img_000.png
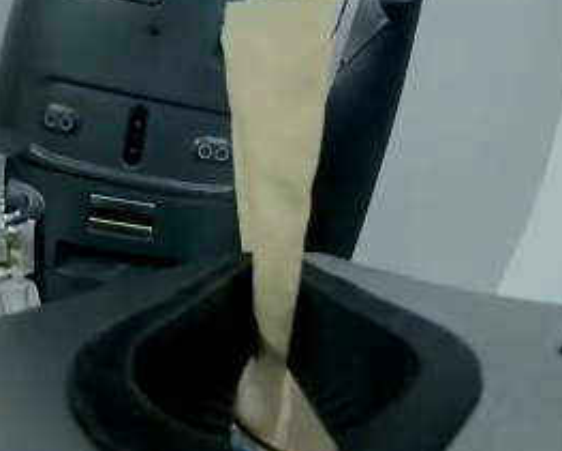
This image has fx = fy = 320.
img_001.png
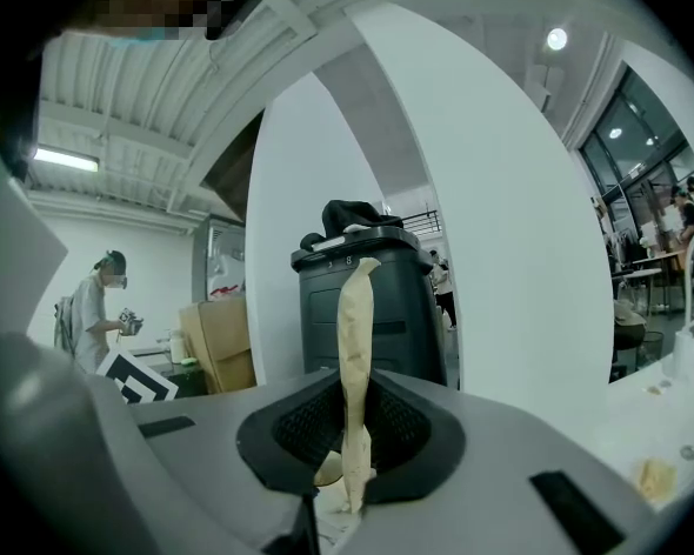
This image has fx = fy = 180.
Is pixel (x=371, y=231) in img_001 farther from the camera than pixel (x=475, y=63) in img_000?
yes
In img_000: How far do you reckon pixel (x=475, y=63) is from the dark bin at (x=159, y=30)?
about 39.7 centimeters
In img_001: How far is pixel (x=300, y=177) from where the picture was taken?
about 112.9 centimeters
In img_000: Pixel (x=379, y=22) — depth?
about 63.4 centimeters
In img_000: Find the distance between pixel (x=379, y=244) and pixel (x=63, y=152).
about 47.0 centimeters
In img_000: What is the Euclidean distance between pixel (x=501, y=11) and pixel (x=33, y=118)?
about 61.2 centimeters
